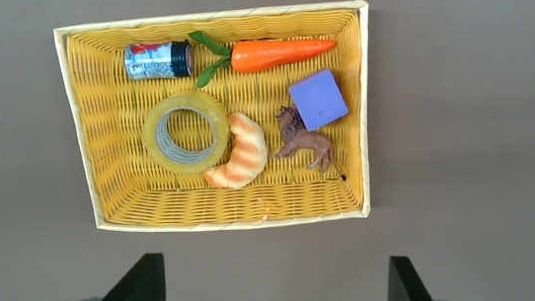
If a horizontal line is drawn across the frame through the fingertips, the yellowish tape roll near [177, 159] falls above it.
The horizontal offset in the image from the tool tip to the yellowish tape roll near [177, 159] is 165 mm left.
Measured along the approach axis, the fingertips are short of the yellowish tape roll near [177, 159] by 370 mm.
